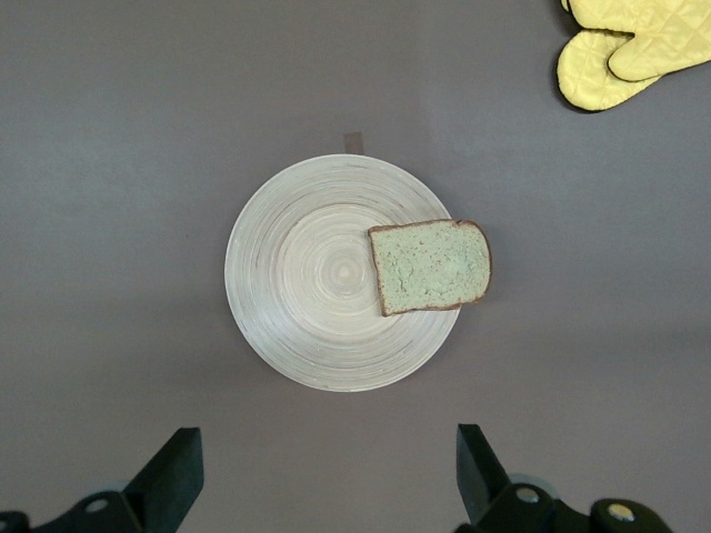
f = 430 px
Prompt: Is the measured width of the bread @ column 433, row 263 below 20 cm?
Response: yes

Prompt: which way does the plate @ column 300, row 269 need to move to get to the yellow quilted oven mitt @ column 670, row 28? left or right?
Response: right

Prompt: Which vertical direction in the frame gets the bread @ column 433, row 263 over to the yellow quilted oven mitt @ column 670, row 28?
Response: up

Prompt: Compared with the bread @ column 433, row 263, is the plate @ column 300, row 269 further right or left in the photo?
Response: left

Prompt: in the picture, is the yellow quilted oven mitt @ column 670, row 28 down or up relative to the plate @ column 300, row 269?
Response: up

